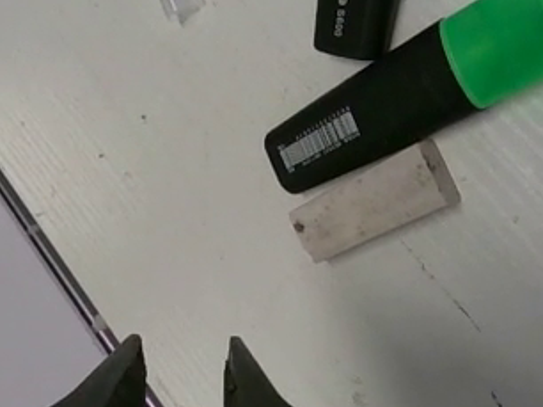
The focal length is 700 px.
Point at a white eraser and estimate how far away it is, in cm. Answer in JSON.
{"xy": [373, 201], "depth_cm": 21.8}
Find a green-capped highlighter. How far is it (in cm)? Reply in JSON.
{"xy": [435, 86], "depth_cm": 19.1}
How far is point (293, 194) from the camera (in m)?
0.251
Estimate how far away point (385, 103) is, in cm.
20.3
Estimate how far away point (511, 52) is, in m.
0.177
